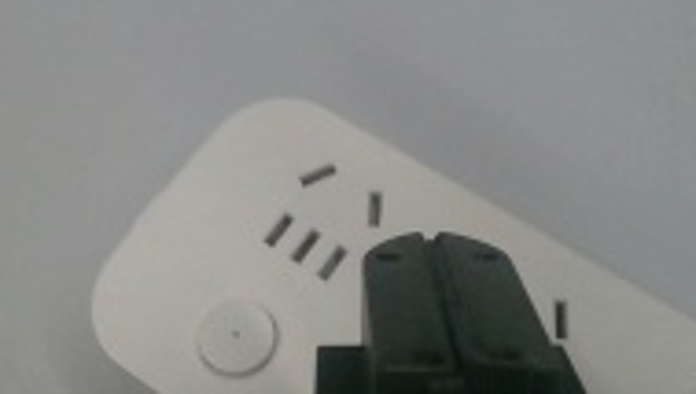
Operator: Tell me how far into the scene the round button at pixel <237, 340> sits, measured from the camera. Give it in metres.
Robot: 0.147 m.
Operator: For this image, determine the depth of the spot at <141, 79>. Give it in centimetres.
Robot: 21.4 cm.
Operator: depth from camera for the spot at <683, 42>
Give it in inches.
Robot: 8.7 in.
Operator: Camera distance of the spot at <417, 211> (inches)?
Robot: 6.4 in.
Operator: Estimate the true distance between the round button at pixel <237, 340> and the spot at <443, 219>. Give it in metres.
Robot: 0.047 m.
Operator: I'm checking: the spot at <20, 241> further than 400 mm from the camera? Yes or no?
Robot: No.
